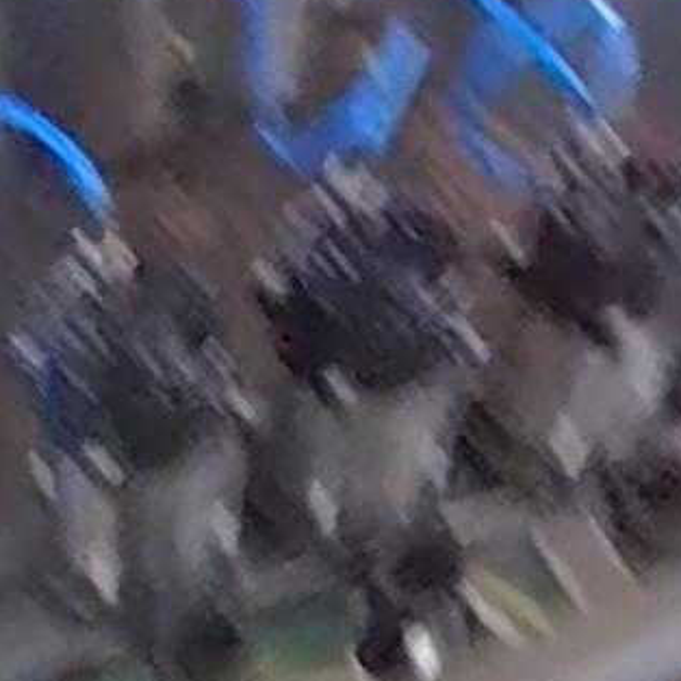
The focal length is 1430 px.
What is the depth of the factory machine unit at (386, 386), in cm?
75.4
